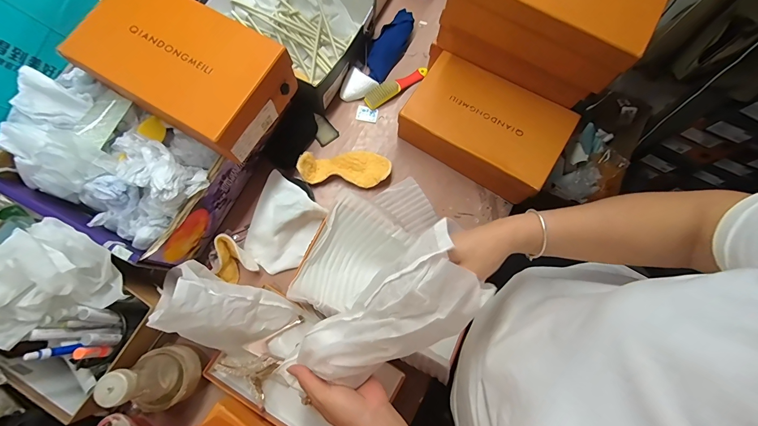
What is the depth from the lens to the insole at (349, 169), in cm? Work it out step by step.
Edges: (296, 164), (391, 172)
True size across the line of sight ~ 18.8 cm
Size in pixels = sqrt((391 - 296)**2 + (172 - 164)**2) = 95 px
Focal length ~ 330 px
Depth = focal length * true size / size in pixels = 330 * 18.8 / 95 = 65.3 cm
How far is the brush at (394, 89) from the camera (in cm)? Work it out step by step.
Edges: (365, 104), (424, 67)
True size across the line of sight ~ 15.3 cm
Size in pixels = sqrt((424 - 365)**2 + (104 - 67)**2) = 70 px
Depth = focal length * true size / size in pixels = 330 * 15.3 / 70 = 72.1 cm
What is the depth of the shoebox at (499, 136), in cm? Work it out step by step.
Edges: (416, 88), (554, 164)
True size across the line of sight ~ 30.8 cm
Size in pixels = sqrt((554 - 416)**2 + (164 - 88)**2) = 158 px
Depth = focal length * true size / size in pixels = 330 * 30.8 / 158 = 64.3 cm
